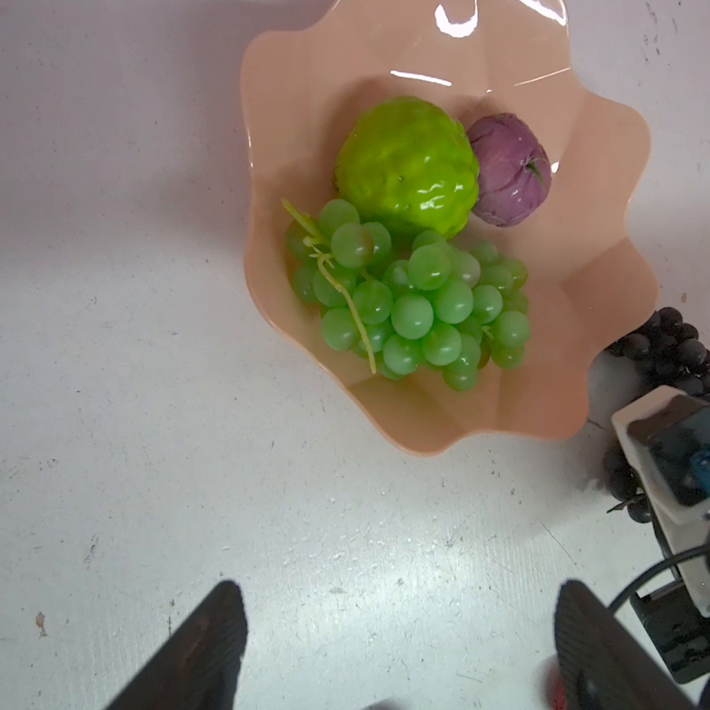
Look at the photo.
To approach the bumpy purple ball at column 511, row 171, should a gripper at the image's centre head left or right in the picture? right
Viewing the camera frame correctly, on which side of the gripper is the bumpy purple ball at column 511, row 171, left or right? right
